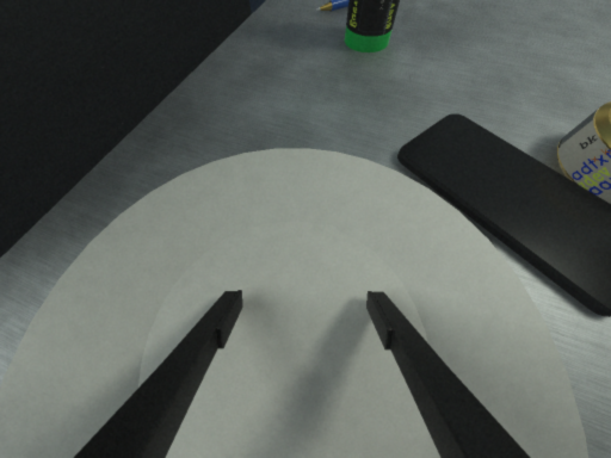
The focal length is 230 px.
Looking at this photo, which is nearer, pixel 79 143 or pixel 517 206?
pixel 517 206

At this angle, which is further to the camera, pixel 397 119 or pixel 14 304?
pixel 397 119

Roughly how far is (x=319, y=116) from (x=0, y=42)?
0.935ft

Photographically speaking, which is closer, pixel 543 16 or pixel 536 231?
pixel 536 231

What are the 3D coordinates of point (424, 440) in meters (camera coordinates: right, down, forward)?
(0.054, 0.096, 0.104)

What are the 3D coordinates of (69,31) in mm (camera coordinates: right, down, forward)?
(-244, -205, 239)

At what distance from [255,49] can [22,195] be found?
297mm

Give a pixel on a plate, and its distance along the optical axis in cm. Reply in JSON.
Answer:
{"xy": [290, 321], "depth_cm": 12.7}

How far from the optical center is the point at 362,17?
230 mm

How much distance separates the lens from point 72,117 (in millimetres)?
264

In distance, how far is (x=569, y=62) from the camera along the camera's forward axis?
0.242 metres

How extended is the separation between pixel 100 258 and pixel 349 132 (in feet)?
0.645

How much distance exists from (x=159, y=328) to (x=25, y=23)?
12.25 inches

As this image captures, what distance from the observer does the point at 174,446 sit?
0.342ft

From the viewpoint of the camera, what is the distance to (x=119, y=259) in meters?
0.136

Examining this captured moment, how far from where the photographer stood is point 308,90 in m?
0.226

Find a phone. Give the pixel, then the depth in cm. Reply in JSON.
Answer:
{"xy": [519, 204], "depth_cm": 15.5}

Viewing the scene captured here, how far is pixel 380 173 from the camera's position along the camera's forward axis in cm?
15.9

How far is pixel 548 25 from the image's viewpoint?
276mm
